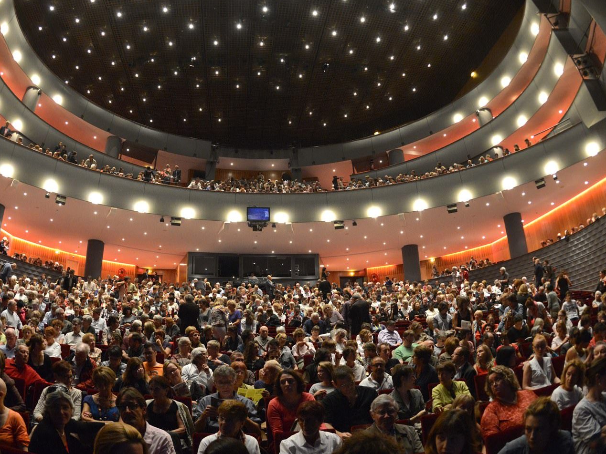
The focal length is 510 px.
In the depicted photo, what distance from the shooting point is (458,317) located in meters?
8.62

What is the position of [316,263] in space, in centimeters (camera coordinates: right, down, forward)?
(62, 170, 2335)

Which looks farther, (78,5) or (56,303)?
(78,5)

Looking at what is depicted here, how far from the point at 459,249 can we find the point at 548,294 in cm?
1382

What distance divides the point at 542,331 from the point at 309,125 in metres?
21.0

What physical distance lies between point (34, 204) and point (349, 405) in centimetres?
1691

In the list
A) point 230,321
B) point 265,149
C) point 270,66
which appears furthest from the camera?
point 265,149

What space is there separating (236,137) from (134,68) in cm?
680

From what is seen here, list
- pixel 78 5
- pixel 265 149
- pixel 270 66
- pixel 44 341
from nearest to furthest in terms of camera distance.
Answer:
1. pixel 44 341
2. pixel 78 5
3. pixel 270 66
4. pixel 265 149

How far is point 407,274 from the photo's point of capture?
2179 cm

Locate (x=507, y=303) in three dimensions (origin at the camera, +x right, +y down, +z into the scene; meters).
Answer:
(3.76, 1.40, 9.49)

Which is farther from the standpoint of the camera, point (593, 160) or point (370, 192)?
point (370, 192)

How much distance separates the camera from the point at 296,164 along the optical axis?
26.5 m

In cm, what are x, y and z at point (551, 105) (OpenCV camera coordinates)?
(906, -445, 1893)

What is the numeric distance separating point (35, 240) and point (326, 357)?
19.7 m

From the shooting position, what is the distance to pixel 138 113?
25.7m

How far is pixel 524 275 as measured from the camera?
16750 millimetres

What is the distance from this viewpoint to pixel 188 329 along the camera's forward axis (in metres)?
6.58

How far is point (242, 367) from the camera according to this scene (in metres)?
5.04

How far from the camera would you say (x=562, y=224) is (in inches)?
754

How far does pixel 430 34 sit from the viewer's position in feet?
70.7

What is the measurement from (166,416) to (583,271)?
47.3 ft

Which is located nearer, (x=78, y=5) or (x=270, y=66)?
(x=78, y=5)
